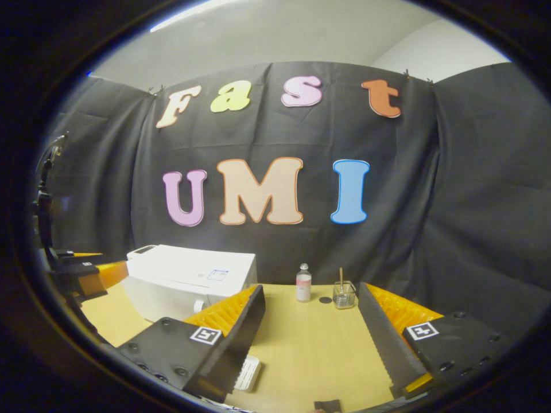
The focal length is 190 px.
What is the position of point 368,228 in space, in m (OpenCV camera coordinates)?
(0.398, 0.108, 0.720)

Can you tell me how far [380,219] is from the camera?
27.54 inches

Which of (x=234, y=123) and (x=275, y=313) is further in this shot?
(x=234, y=123)

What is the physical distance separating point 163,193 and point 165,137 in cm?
33.8

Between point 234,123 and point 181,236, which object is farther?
point 181,236

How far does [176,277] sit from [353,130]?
0.871 metres

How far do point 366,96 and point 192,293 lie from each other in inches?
41.56

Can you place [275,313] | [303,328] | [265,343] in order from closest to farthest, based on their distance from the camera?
[265,343] < [303,328] < [275,313]

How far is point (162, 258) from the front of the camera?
0.531m

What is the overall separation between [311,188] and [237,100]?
0.595 meters

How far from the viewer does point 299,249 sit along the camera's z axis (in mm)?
775

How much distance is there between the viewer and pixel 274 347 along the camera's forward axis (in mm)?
400

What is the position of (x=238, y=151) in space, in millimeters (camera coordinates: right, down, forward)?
(-164, -265, 746)

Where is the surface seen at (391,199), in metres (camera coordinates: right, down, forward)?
(0.492, -0.039, 0.675)

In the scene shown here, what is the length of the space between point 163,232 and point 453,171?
4.809 feet

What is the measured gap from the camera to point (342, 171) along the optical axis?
0.697 metres

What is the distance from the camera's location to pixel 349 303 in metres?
0.581

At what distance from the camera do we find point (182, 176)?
807 millimetres

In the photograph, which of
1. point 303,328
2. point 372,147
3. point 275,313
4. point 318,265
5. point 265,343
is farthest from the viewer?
point 318,265

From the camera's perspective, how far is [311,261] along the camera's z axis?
78.1cm

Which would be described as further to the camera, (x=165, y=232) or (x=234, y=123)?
(x=165, y=232)

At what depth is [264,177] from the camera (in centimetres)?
74.1

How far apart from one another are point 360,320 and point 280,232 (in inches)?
20.36
